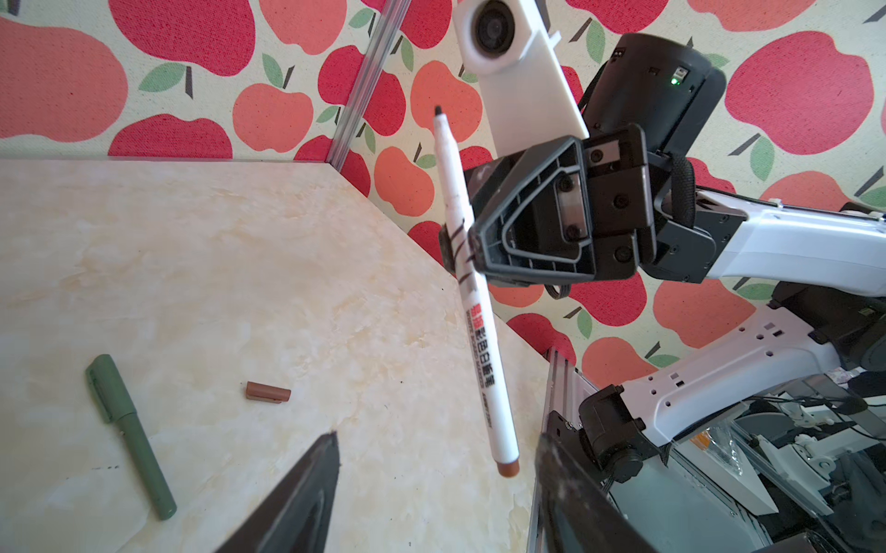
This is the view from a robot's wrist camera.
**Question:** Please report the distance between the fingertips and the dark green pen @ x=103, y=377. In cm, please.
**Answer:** 31 cm

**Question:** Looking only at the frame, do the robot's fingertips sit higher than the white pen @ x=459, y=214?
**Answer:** no

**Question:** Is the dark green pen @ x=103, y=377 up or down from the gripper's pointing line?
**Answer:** down

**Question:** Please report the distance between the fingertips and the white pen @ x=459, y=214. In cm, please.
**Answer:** 7 cm

